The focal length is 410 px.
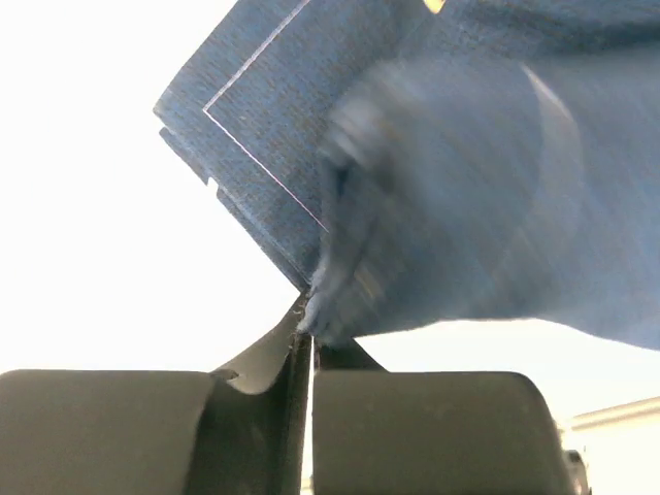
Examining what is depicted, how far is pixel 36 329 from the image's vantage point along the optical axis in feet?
0.88

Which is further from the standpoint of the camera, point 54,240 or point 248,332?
point 248,332

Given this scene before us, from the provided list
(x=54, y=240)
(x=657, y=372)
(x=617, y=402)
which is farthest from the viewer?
(x=617, y=402)

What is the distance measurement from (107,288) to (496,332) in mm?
251

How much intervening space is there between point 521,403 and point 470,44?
0.14 metres

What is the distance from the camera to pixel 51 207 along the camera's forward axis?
0.21 m

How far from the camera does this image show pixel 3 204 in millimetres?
213

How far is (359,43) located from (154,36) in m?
0.09

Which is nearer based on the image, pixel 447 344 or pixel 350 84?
pixel 350 84

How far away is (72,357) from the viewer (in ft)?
0.93

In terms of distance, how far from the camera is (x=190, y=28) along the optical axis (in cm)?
16.4

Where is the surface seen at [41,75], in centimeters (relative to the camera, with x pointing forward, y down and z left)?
(17.5, -7.7, 12.6)

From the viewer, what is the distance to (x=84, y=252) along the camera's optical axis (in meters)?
0.23

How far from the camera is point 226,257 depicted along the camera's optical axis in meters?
0.23

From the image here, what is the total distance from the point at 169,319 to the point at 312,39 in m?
0.20

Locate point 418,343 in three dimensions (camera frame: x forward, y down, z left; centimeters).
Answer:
(27.6, 6.3, -6.0)

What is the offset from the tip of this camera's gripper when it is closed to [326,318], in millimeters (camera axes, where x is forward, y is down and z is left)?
(-33, 2, -5)

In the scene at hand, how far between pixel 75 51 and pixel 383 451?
0.20 m

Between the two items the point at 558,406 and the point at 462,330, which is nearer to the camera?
the point at 462,330

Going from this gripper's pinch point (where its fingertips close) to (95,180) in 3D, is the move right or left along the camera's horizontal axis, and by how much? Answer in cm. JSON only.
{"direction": "left", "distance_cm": 11.4}

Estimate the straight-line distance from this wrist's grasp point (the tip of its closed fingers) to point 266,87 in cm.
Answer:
7.9

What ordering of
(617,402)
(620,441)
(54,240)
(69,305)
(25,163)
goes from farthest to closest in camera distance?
(620,441)
(617,402)
(69,305)
(54,240)
(25,163)

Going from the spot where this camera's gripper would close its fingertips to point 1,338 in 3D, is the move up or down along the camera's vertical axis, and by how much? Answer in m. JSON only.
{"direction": "down", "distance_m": 0.043}

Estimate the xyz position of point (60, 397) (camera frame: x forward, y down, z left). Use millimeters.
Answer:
(33, 12, 22)

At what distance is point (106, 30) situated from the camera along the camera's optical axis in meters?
0.17

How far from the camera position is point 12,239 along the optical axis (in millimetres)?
226

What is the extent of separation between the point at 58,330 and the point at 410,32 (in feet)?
0.92
